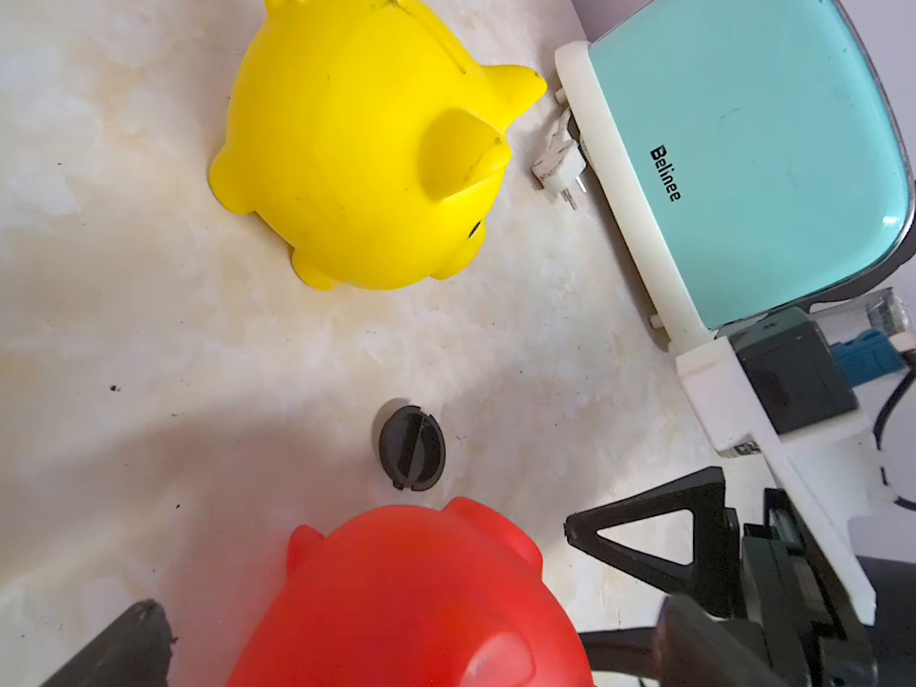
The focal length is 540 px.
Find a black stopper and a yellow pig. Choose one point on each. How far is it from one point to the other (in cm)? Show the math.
Black stopper: at (413, 450), depth ~ 25.6 cm
Yellow pig: at (365, 153), depth ~ 18.5 cm
Gap across the image ~ 11.2 cm
Depth gap = 25.6 - 18.5 = 7.1 cm
Distance = sqrt(gap across the image**2 + depth gap**2) = sqrt(11.2**2 + 7.1**2) = 13.3 cm
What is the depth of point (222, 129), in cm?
24.3
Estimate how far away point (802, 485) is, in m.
0.183
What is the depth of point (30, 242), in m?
0.180
